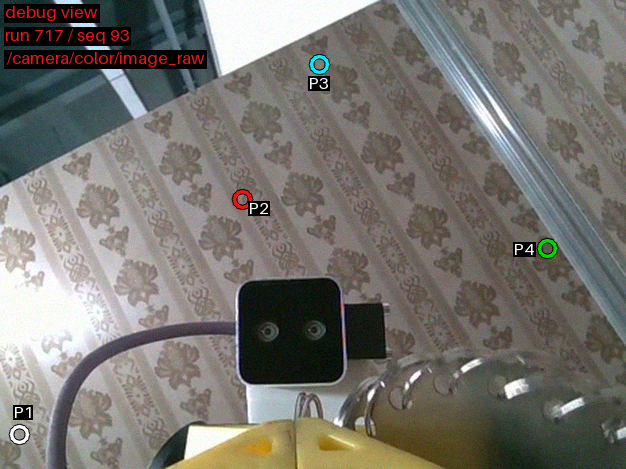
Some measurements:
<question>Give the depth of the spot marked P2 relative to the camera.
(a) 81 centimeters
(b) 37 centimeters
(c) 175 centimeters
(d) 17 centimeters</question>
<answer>a</answer>
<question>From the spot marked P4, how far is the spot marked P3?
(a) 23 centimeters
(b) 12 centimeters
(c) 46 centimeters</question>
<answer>c</answer>
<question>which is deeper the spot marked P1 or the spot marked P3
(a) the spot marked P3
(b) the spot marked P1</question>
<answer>a</answer>
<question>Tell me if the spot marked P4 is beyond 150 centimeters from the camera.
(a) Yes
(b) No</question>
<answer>b</answer>
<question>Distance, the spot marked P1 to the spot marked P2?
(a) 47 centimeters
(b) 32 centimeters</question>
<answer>a</answer>
